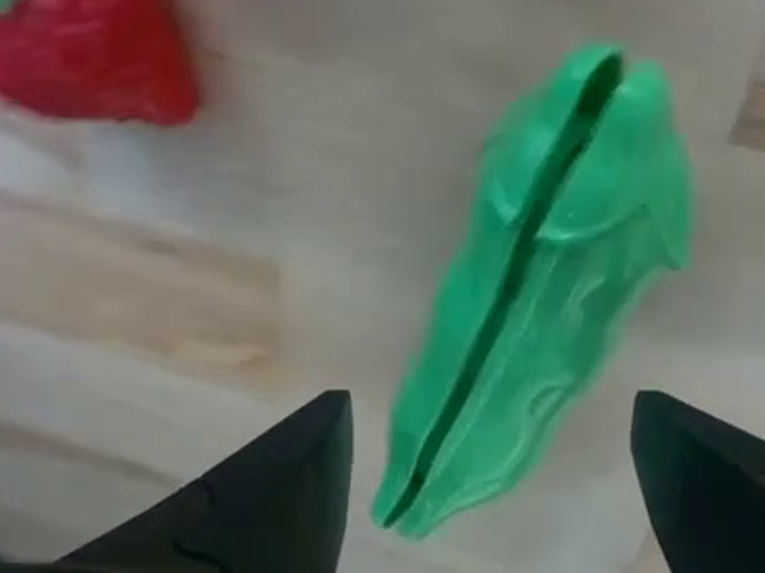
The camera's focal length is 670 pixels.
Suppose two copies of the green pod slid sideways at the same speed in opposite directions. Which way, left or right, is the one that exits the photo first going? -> Right
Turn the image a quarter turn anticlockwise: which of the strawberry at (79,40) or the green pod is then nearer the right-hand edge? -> The green pod
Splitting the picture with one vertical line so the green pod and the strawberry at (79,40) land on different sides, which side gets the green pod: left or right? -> Right
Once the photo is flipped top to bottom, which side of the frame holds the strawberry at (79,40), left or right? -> Left
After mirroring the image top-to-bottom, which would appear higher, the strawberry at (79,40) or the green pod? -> The green pod
